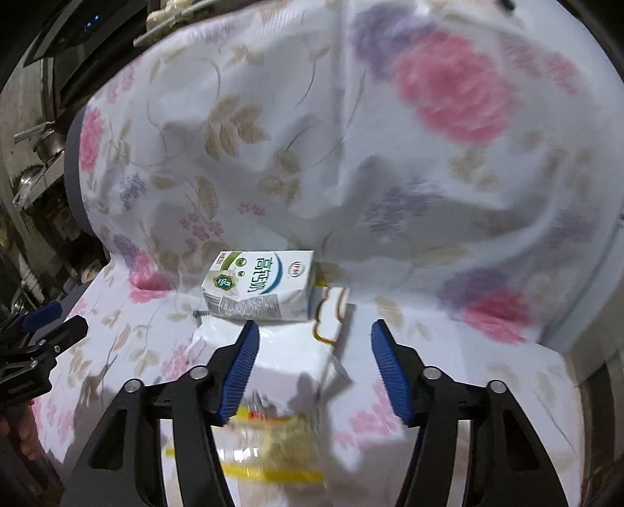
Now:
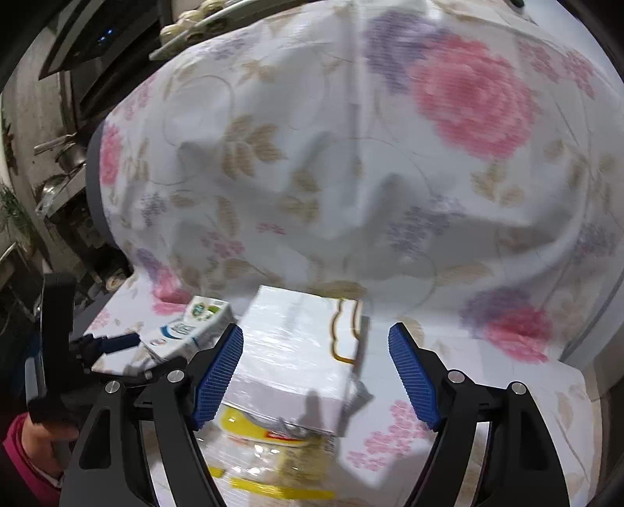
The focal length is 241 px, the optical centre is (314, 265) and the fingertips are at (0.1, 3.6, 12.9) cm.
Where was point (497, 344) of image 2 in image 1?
[476, 325]
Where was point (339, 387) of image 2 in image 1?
[318, 367]
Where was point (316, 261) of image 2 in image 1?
[295, 242]
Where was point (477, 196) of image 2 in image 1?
[455, 180]
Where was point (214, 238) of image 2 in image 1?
[193, 219]
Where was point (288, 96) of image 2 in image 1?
[275, 79]
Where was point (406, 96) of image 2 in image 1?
[390, 84]
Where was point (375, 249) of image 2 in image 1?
[355, 229]
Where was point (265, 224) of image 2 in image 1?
[245, 205]
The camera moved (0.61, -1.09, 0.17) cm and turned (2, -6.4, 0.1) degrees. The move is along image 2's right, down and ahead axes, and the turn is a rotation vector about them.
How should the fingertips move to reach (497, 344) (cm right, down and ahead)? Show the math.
Match in image 1: (476, 325)
Lens distortion: too large to triangulate
Depth by eye ~ 19.7 cm
Right of the camera ~ 20.1 cm
Down from the camera ~ 8.6 cm
Offset = (right, down, depth) - fingertips = (20.1, 8.6, 19.7) - (0.1, 3.6, 12.9) = (20.0, 5.0, 6.8) cm
Between the fingers? no
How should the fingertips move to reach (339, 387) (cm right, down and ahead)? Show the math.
Match in image 1: (318, 367)
Lens distortion: too large to triangulate
Depth by eye ~ 17.0 cm
Right of the camera ~ 1.9 cm
Down from the camera ~ 9.5 cm
Offset = (right, down, depth) - fingertips = (1.9, 9.5, 17.0) - (0.1, 3.6, 12.9) = (1.8, 5.9, 4.1) cm
Between the fingers? no
